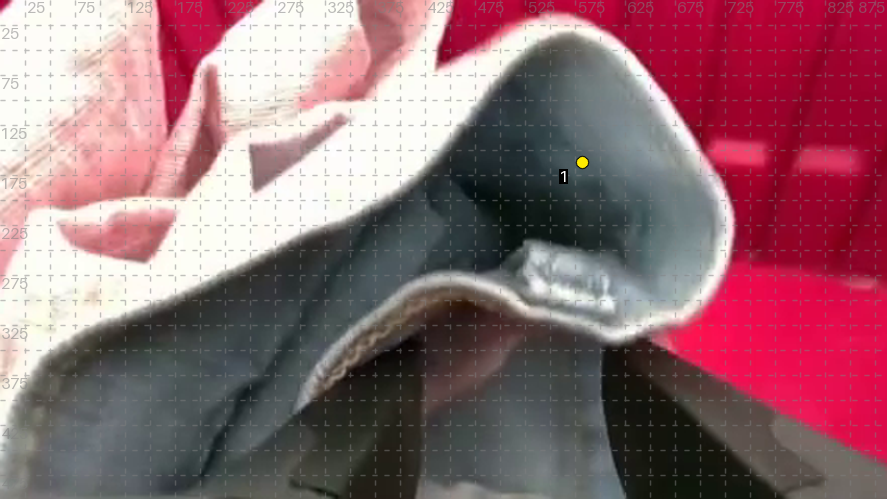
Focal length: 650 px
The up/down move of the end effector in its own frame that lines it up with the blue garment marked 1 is 35 millimetres up.
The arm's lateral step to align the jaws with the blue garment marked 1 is 11 millimetres right.
